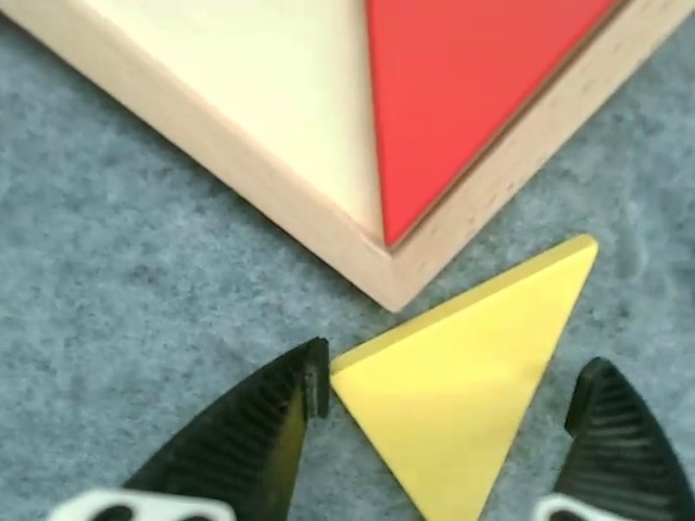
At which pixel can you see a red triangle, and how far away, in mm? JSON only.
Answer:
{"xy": [466, 87], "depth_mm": 93}

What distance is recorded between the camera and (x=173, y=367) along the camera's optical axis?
127mm

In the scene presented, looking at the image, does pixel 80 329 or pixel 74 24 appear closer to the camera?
pixel 74 24

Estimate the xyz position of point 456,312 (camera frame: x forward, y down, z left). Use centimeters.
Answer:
(10.9, 1.1, -2.2)

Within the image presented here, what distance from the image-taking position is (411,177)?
0.325 feet

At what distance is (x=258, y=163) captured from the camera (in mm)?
101

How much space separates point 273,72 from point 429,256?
0.051 metres

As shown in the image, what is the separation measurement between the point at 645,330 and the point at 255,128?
10.3cm

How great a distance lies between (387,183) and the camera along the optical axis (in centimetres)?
10.0

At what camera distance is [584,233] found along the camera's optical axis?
0.368ft

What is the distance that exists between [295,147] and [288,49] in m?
0.019

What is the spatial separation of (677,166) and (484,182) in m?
0.044

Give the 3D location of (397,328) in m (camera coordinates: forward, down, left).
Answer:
(0.116, 0.016, -0.009)

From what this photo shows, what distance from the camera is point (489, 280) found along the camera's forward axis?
0.117m

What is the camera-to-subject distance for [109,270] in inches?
4.71

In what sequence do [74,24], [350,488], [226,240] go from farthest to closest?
[350,488] → [226,240] → [74,24]

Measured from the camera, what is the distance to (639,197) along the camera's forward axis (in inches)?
4.28

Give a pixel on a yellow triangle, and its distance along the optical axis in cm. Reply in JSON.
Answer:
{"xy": [466, 403], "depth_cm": 11.7}

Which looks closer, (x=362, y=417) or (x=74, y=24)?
(x=74, y=24)
